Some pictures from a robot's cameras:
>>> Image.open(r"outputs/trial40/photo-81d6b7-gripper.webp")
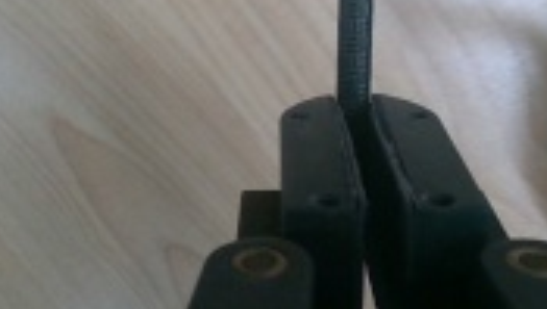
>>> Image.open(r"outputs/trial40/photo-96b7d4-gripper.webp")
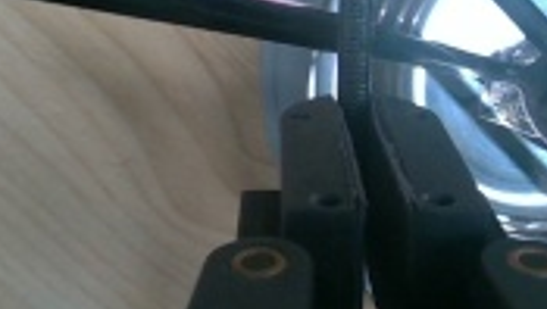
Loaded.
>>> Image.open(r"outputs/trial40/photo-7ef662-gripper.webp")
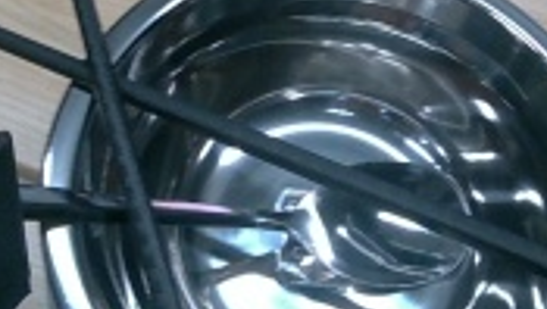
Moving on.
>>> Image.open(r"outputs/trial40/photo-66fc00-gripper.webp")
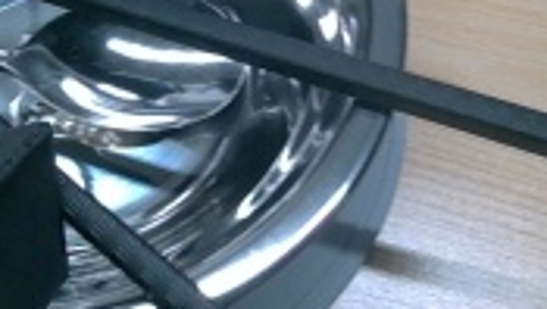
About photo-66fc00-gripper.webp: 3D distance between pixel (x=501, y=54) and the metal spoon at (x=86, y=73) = 11 cm.
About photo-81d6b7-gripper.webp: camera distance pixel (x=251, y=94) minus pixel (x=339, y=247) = 15 cm.
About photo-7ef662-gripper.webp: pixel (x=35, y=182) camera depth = 20 cm.
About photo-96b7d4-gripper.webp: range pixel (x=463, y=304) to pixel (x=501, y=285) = 1 cm.
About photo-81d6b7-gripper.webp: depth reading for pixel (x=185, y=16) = 22 cm.
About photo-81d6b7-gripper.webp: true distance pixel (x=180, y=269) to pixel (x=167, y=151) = 4 cm.
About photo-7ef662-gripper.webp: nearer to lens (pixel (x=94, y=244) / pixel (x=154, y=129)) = Pixel (x=94, y=244).
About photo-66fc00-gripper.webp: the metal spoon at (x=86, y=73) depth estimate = 15 cm.
